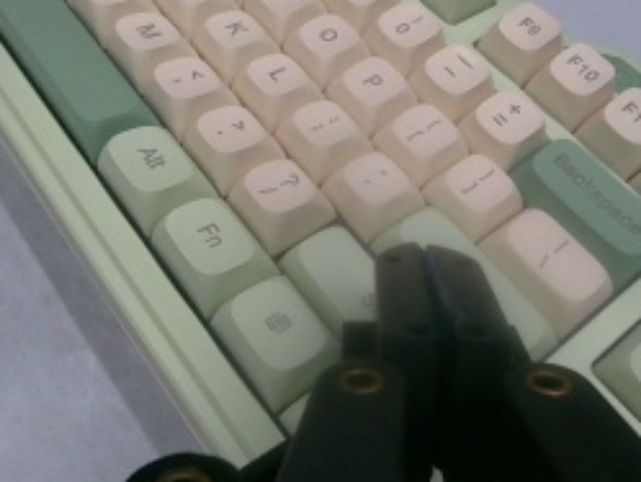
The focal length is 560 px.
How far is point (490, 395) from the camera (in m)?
0.08
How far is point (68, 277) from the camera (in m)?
0.13
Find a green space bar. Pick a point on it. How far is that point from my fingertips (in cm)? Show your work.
Where the fingertips would meet: pixel (418, 321), depth ~ 11.2 cm
Green space bar: pixel (86, 91), depth ~ 12.5 cm
Forward = object depth - fingertip depth = 12.5 - 11.2 = 1.3 cm
Right of the fingertips ~ -7.4 cm
Down from the fingertips ~ -5.1 cm
Straight-line distance = sqrt(forward**2 + right**2 + down**2) = sqrt(1.3**2 + (-7.4)**2 + (-5.1)**2) = 9.1 cm
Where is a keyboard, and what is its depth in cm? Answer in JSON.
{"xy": [263, 122], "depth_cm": 13.2}
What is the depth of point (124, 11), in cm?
13.9
